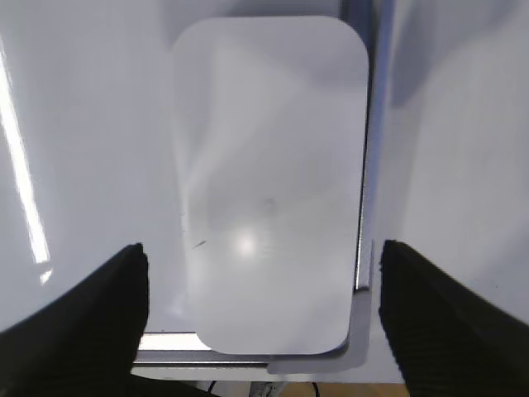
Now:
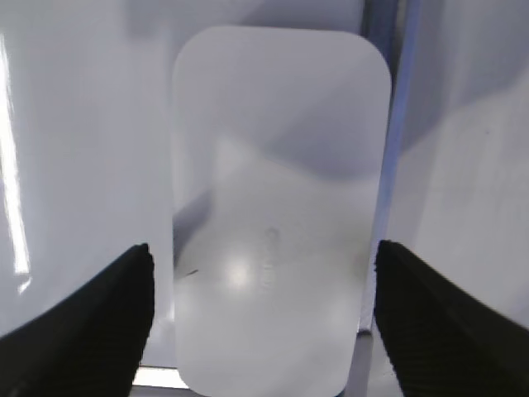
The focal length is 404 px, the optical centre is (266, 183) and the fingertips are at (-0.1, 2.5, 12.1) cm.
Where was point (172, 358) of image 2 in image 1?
[190, 323]
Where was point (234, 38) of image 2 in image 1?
[223, 30]
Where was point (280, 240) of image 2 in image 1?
[276, 209]
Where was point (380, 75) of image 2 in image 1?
[358, 55]
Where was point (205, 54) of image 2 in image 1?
[197, 46]
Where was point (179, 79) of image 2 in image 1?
[175, 71]
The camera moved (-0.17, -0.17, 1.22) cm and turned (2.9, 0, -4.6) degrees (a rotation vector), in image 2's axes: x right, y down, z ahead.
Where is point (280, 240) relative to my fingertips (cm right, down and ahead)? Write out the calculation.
Same point in image 1: (276, 209)
Lens distortion: small, but the point shifts too little to triangulate reliably
Depth ≈ 12.7 cm
Right of the camera = (x − centre x) × depth ÷ focal length = (280 − 266) × 12.7 ÷ 404 = 0.4 cm
Down from the camera = (y − centre y) × depth ÷ focal length = (240 − 183) × 12.7 ÷ 404 = 1.8 cm
From the fingertips = (right, down, depth) − fingertips = (0.4, 1.8, 12.7) − (-0.1, 2.5, 12.1) = (0.5, -0.7, 0.6) cm
If I closed now, would that point be between the fingertips? maybe
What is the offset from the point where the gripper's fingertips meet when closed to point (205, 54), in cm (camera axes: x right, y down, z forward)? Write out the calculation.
Same point in image 1: (197, 46)
Lens distortion: small
Without the rotation = (197, 46) rotated by (-2.9, 0, 4.6) degrees = (208, 63)
Shift in y = 63 − 54 = 9 px, too small to triangulate
Depth ≈ 11.9 cm
Right of the camera = (x − centre x) × depth ÷ focal length = (205 − 266) × 11.9 ÷ 404 = -1.8 cm
Down from the camera = (y − centre y) × depth ÷ focal length = (54 − 183) × 11.9 ÷ 404 = -3.8 cm
From the fingertips = (right, down, depth) − fingertips = (-1.8, -3.8, 11.9) − (-0.1, 2.5, 12.1) = (-1.7, -6.3, -0.2) cm
If I closed now, would that point be between the fingertips? no
